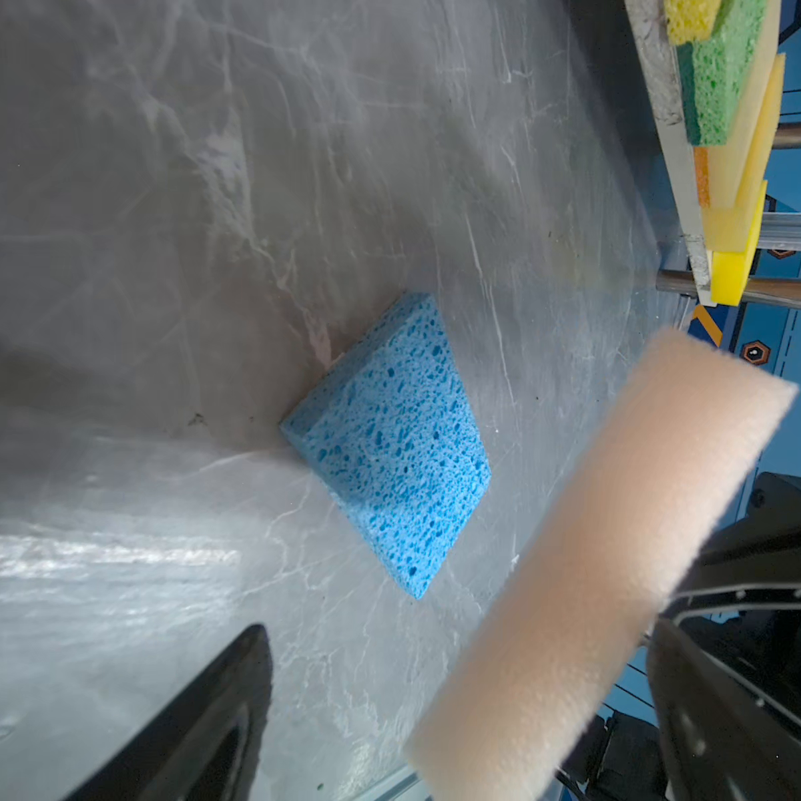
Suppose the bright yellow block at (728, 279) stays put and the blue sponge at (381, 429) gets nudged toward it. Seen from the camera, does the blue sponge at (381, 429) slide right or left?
Right
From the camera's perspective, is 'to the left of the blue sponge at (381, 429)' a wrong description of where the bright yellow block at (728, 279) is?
Yes
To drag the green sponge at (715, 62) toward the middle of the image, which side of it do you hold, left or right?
Left
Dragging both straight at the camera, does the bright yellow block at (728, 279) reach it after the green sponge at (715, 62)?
Yes
